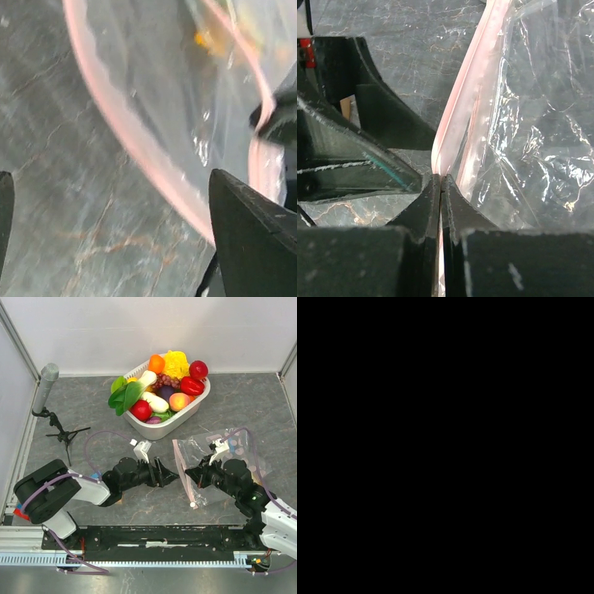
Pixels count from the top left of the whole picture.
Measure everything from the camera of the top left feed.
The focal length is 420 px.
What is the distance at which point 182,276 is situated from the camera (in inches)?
11.76

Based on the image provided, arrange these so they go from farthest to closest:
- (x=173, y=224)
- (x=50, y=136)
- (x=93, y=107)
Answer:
1. (x=173, y=224)
2. (x=93, y=107)
3. (x=50, y=136)

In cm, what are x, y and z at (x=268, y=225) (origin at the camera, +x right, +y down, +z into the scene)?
(2.7, 1.7, 9.8)

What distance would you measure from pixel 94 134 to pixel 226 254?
13.7cm

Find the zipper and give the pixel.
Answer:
(124, 128)

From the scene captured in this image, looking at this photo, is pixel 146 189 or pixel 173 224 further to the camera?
pixel 173 224

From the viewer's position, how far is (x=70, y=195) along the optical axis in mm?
225

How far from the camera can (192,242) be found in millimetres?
316

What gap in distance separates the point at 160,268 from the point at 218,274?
0.077 m

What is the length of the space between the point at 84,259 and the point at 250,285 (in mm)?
136

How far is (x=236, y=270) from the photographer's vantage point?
0.389 ft

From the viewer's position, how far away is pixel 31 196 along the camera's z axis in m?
0.204

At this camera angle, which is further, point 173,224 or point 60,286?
point 173,224

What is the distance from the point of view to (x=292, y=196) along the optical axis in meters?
0.415

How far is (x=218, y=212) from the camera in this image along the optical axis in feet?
0.453

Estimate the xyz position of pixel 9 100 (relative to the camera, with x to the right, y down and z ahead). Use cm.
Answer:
(-6.9, -2.4, 20.1)

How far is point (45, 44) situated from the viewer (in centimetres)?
22.5

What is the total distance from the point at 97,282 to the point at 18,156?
0.084 m
